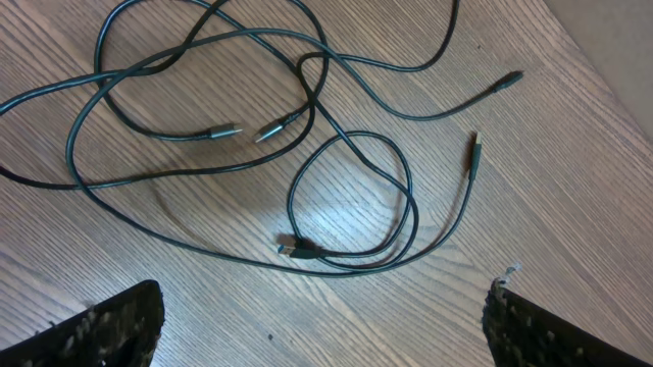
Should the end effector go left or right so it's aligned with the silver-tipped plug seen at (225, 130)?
Left
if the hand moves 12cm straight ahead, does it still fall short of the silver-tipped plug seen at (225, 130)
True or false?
True
